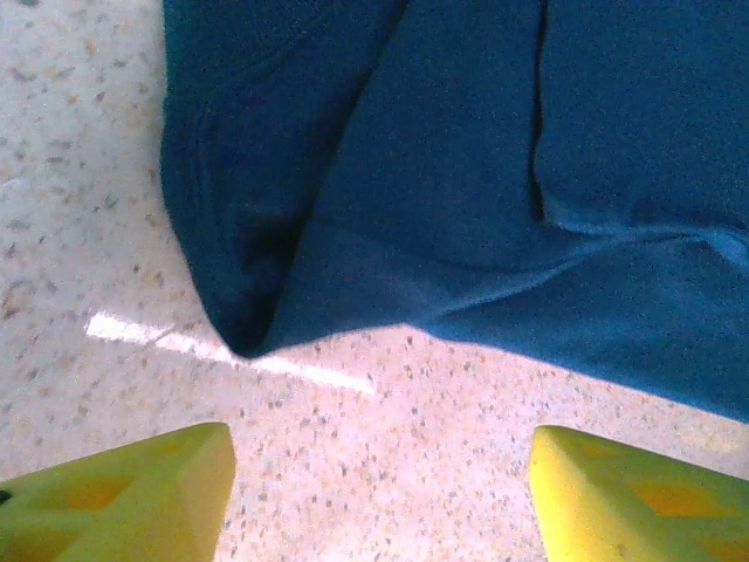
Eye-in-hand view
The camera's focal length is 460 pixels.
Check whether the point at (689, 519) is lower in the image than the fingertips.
Yes.
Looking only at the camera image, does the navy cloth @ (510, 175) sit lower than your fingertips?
No.
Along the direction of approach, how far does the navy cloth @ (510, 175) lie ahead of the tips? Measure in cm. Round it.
9 centimetres.
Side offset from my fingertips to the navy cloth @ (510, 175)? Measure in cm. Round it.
Right: 4 centimetres.
